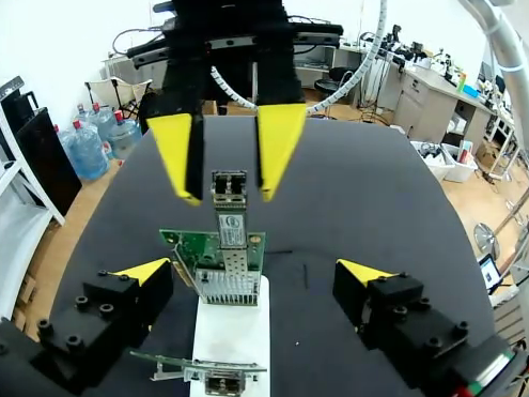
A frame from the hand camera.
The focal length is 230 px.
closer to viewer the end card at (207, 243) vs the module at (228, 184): the module
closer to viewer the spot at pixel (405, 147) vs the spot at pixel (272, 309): the spot at pixel (272, 309)
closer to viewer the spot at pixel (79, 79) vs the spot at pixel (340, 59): the spot at pixel (79, 79)
